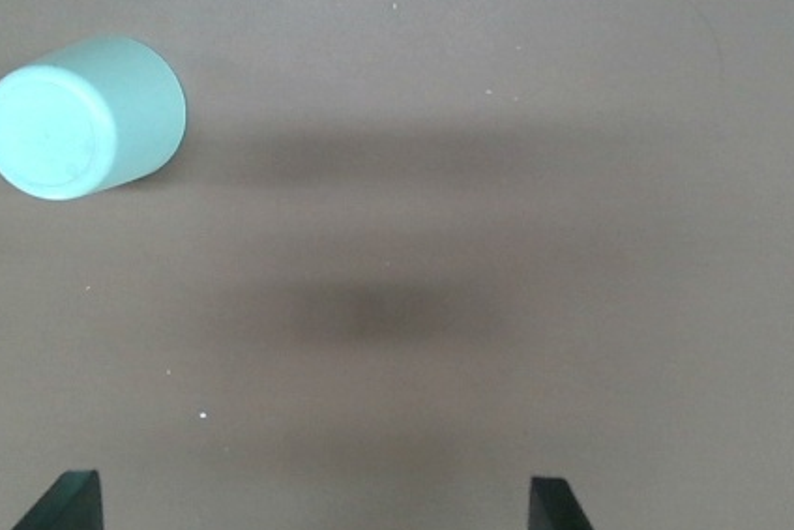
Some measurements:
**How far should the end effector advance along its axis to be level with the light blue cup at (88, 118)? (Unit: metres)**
0.143m

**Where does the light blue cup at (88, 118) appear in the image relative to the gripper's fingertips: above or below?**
above

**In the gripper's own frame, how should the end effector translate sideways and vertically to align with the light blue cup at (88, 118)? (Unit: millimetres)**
left 102mm, up 89mm

